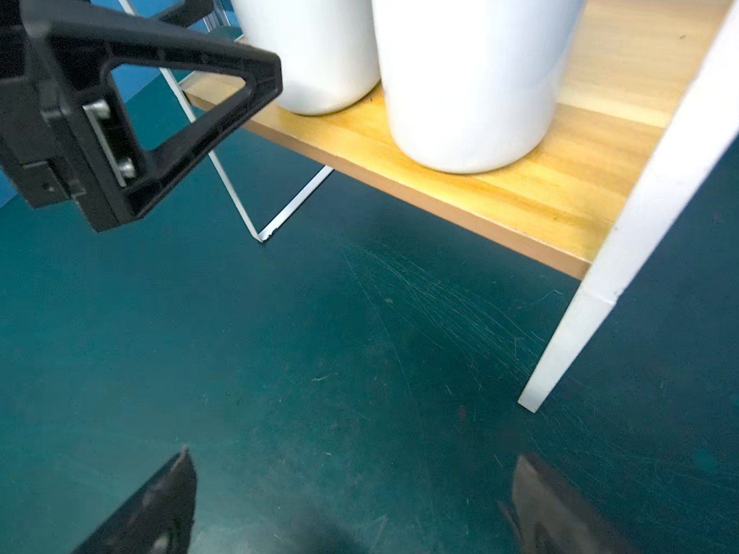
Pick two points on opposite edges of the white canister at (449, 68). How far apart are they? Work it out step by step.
Physical size ≈ 7.0 cm
Endpoints: (381, 68), (564, 68)
Size in the image = 564 − 381 = 183 px
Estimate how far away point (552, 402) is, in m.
0.259
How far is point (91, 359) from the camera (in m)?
0.356
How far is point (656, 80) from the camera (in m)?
0.179
